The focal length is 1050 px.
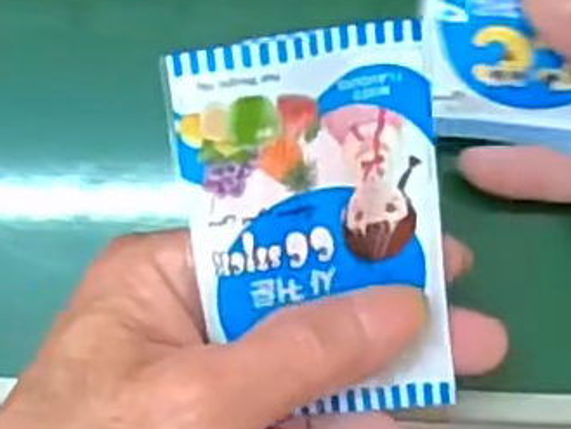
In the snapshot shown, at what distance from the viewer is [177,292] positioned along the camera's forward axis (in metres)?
0.265

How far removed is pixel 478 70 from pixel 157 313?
0.126 m

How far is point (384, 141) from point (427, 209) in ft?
0.071

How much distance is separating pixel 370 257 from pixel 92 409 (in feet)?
0.269

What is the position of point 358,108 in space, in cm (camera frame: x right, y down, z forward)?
(1.8, -2.6, 26.4)

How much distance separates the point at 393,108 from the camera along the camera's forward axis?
0.877 feet

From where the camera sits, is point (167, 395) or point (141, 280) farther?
point (141, 280)

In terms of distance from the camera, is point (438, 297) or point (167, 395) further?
point (438, 297)

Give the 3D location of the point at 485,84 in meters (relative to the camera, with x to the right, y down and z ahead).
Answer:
(0.058, -0.038, 0.317)

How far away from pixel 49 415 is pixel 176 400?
31 mm

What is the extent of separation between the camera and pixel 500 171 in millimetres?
317

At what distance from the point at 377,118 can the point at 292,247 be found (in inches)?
1.52

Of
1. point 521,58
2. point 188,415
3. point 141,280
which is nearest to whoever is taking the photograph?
point 188,415

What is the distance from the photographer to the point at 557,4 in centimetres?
29.9

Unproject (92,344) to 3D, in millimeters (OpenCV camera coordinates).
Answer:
(-46, 31, 246)

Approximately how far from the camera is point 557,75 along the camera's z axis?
1.028ft

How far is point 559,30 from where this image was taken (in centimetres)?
29.6

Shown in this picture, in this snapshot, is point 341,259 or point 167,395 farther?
point 341,259

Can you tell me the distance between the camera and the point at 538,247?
1.353 feet

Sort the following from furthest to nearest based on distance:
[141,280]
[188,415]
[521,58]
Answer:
[521,58] > [141,280] > [188,415]

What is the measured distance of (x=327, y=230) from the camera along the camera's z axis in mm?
268

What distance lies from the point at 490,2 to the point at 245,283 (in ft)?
0.383

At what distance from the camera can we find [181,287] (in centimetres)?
26.6
